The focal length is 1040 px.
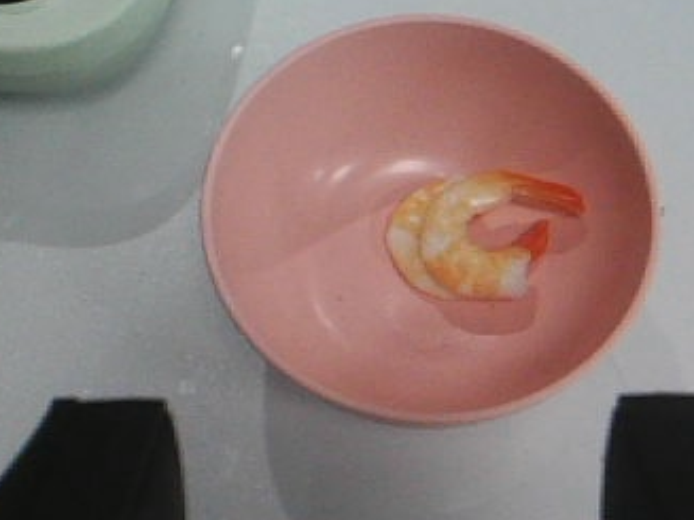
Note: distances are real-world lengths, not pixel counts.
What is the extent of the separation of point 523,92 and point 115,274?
152mm

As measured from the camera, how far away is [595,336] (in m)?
0.30

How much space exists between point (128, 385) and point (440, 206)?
11.8 cm

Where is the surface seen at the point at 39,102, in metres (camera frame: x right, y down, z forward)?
(-0.116, -0.059, 0.393)

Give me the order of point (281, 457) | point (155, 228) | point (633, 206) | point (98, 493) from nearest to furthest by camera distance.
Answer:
1. point (98, 493)
2. point (633, 206)
3. point (281, 457)
4. point (155, 228)

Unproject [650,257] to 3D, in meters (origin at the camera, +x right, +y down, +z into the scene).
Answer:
(0.087, -0.001, 0.298)

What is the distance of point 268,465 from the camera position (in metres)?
0.34

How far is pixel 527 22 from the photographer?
0.40 meters

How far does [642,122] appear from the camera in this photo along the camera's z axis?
1.261ft

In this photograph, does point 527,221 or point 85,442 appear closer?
point 85,442

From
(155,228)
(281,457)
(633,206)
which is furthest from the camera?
(155,228)

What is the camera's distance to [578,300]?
326mm

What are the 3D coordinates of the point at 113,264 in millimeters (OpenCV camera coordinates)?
(-81, 1, 366)

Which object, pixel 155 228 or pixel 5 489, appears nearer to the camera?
pixel 5 489

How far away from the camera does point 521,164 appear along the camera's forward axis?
13.74 inches

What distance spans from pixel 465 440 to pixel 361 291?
58 mm

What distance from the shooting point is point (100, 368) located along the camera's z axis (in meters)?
0.35

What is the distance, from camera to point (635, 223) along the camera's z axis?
31.3cm

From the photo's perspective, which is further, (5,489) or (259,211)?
(259,211)

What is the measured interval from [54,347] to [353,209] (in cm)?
11.0

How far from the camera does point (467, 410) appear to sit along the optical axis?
282mm

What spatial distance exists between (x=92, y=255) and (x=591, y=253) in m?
0.17

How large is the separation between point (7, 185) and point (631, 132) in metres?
0.22
